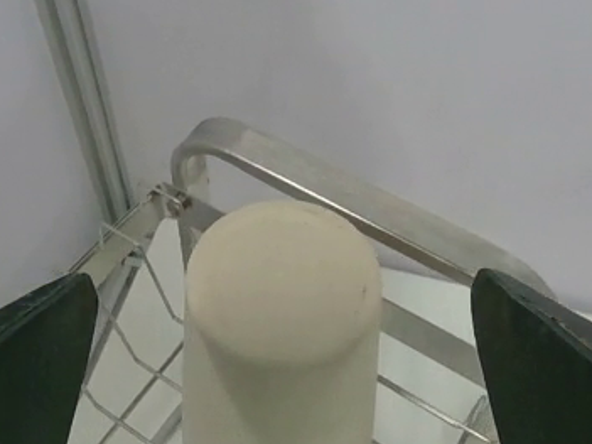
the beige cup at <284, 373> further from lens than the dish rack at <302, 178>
no
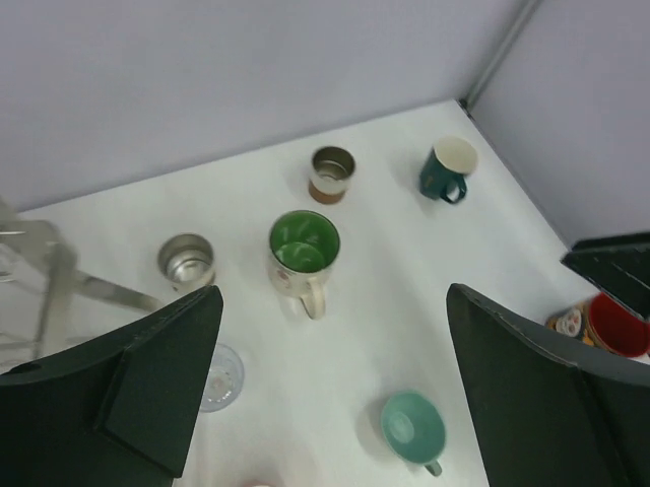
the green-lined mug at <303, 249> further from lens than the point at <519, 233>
no
